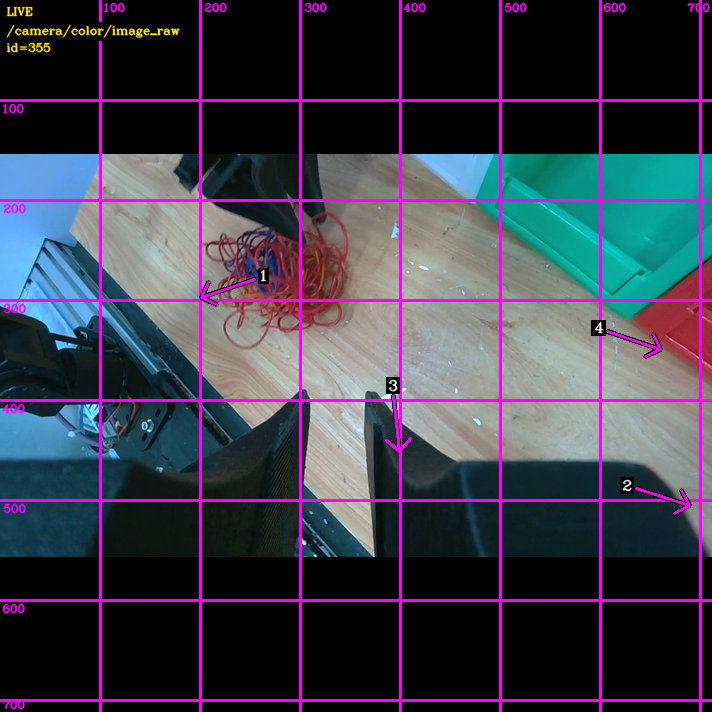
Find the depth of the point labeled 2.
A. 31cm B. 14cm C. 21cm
C
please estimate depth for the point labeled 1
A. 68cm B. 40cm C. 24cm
B
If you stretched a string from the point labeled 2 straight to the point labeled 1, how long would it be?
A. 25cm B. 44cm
B
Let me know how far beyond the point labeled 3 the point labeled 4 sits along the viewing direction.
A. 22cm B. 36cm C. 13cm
C
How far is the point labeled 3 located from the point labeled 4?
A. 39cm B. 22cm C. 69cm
B
